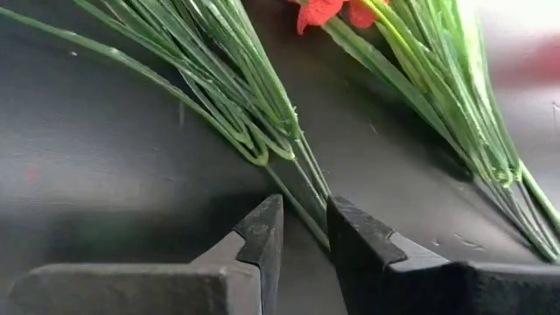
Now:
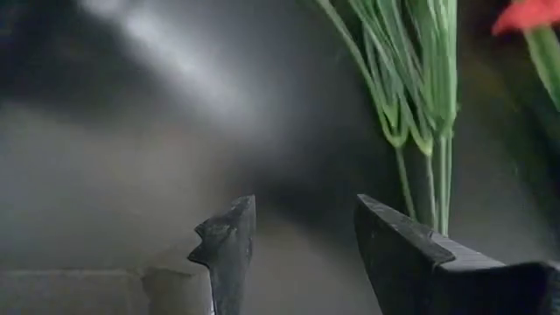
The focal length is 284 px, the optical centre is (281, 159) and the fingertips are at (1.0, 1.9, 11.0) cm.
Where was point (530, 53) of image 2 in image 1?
[333, 39]
